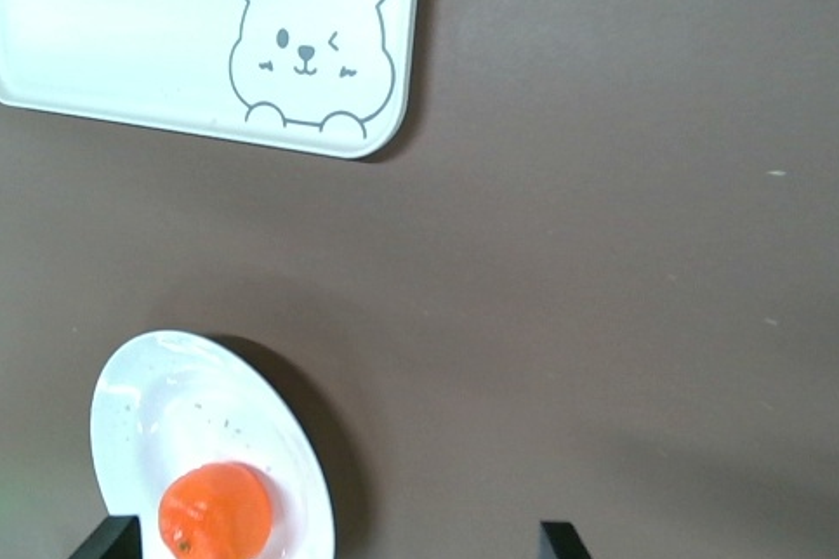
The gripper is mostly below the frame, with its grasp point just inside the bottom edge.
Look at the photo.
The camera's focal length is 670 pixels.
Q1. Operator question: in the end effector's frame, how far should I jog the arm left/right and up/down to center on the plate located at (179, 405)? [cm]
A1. Left: 13.9 centimeters; down: 6.1 centimeters.

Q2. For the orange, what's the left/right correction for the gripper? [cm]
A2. Left: 9.8 centimeters.

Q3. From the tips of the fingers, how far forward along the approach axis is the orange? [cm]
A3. 25.0 centimeters.

